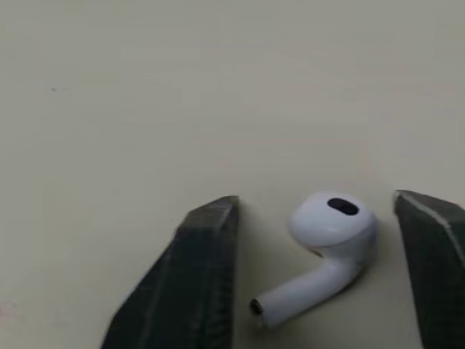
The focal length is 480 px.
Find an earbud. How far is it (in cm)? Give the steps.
Location: (331, 224)
Endpoints: (293, 316), (350, 196)
Span in pixels = sqrt((350 - 293)**2 + (316 - 196)**2) = 133 px
True span ~ 2.7 cm
Depth = focal length * true span / span in pixels = 480 * 2.7 / 133 = 9.7 cm
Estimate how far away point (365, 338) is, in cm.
9.1
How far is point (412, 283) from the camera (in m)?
0.084
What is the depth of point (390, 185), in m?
0.103
